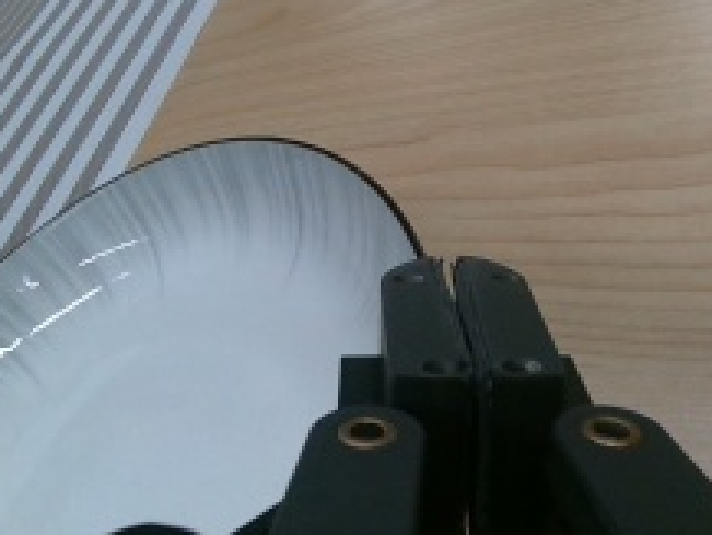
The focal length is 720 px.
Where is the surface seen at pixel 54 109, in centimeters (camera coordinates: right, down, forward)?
(-15.1, -7.9, 36.5)

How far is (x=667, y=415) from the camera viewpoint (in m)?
0.156

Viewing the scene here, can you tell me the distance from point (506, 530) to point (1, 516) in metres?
0.168

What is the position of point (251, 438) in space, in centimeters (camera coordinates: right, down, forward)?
(-2.6, 4.3, 18.0)

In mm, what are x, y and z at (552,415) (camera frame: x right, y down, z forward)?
(22, 16, 77)

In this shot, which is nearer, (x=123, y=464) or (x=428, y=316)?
(x=428, y=316)

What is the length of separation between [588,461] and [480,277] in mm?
42

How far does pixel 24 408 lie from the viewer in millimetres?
211

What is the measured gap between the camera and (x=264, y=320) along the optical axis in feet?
0.634

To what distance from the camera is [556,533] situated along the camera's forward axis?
74 mm

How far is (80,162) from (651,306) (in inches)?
9.96

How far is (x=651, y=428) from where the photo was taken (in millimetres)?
72

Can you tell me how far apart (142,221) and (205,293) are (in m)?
0.030

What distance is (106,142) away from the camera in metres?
0.326

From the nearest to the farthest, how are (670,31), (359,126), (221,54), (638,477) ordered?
(638,477), (670,31), (359,126), (221,54)

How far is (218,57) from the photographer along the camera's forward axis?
333 mm

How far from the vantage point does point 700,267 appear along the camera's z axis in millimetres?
174

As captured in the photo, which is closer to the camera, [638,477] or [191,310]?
[638,477]

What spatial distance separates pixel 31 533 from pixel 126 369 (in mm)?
49

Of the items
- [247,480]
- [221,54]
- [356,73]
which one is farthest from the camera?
[221,54]

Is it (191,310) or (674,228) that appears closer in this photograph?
(674,228)

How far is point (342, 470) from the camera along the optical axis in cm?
6.6

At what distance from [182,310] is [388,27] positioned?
0.503 ft
